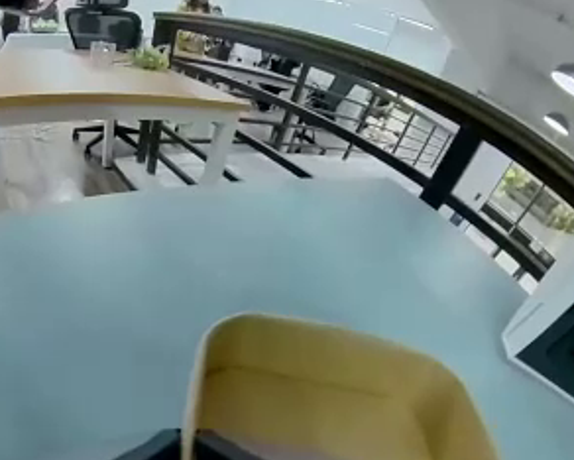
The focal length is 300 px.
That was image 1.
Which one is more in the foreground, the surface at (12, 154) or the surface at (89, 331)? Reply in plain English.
Checking the surface at (12, 154) against the surface at (89, 331), the one with less depth is the surface at (89, 331).
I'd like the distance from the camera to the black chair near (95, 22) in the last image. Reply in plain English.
The z-distance from the camera to the black chair near (95, 22) in the last image is 1248 mm.
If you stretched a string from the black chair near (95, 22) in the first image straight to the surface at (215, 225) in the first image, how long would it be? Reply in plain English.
As the crow flies, the black chair near (95, 22) in the first image to the surface at (215, 225) in the first image is 1751 mm.
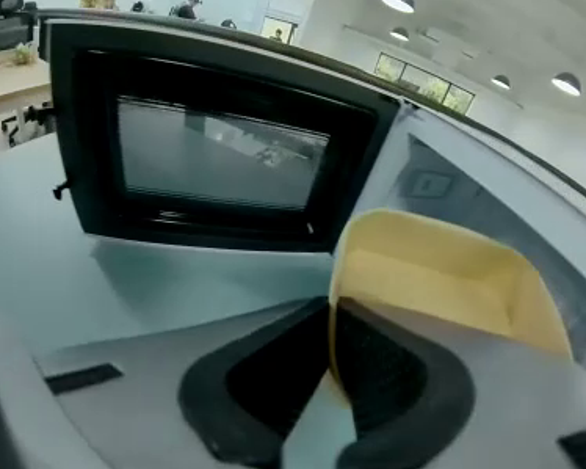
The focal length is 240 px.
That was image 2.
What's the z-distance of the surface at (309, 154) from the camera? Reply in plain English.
The distance from the camera to the surface at (309, 154) comes out to 247 mm.
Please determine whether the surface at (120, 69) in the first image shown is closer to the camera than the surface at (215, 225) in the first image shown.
Nope.
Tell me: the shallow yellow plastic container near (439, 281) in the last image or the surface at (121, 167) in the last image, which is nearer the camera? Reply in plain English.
Measured from the camera, the closer of the shallow yellow plastic container near (439, 281) in the last image and the surface at (121, 167) in the last image is the shallow yellow plastic container near (439, 281) in the last image.
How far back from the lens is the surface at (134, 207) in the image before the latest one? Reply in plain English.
The image puts the surface at (134, 207) in the image before the latest one at a depth of 259 mm.
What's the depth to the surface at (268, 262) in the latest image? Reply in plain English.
The distance between the lens and the surface at (268, 262) in the latest image is 340 mm.
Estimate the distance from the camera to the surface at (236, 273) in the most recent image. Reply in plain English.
Looking through the camera, the surface at (236, 273) in the most recent image is about 318 mm away.
